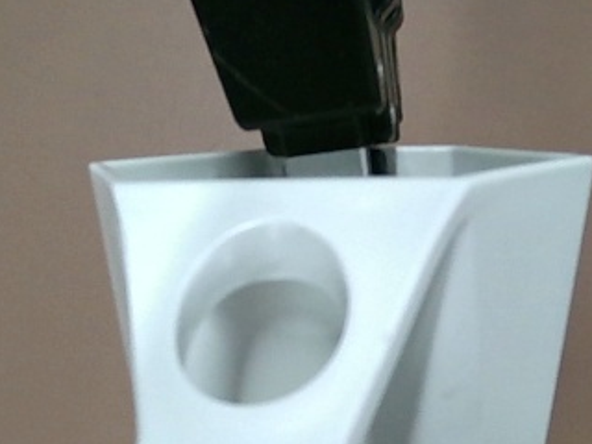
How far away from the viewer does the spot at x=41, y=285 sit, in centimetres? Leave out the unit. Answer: 60.9
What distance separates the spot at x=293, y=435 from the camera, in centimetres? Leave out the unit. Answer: 10.1
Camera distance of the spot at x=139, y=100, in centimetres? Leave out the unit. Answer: 65.2
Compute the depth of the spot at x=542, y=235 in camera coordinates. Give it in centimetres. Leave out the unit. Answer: 12.4
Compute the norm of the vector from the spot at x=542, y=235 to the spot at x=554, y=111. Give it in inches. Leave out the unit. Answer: 22.0
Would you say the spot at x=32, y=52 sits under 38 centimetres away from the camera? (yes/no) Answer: no
